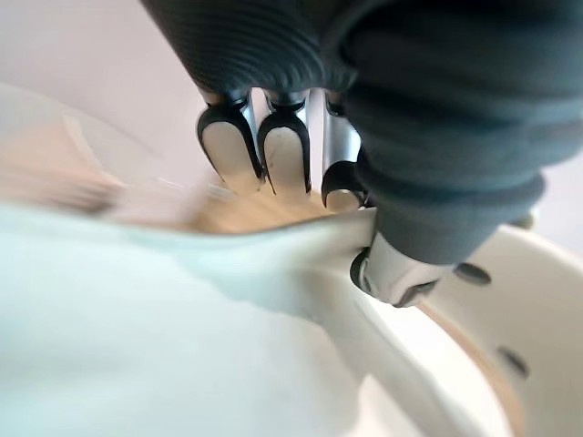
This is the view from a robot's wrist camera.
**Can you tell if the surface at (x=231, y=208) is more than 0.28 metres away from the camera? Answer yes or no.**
no

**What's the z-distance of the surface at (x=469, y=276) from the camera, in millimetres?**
Looks like 103 millimetres.

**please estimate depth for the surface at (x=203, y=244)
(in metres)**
The camera is 0.138 metres from the surface at (x=203, y=244).

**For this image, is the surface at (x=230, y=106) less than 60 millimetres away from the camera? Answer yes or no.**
no

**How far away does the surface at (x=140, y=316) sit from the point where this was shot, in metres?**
Roughly 0.140 metres from the viewpoint.

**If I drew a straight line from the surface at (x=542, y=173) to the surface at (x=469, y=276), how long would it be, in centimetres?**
About 5.0 centimetres.

